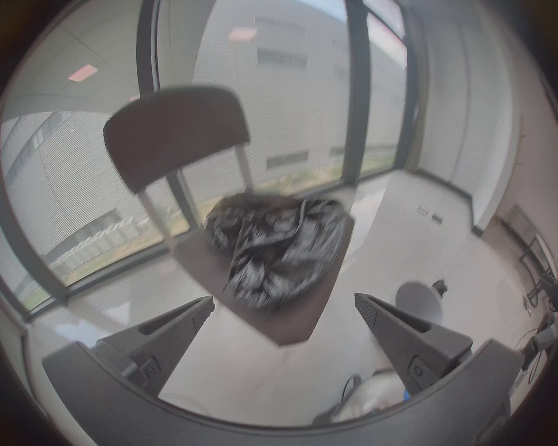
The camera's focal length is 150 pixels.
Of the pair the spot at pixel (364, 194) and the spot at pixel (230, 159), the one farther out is the spot at pixel (364, 194).
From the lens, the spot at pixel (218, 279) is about 26.0 centimeters away.
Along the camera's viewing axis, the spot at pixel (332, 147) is 123.4 centimeters out.
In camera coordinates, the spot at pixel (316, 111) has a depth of 96.6 centimeters.
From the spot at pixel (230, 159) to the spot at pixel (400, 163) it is 267.0 centimeters.
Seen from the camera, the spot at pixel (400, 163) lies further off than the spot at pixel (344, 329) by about 146.6 centimeters.
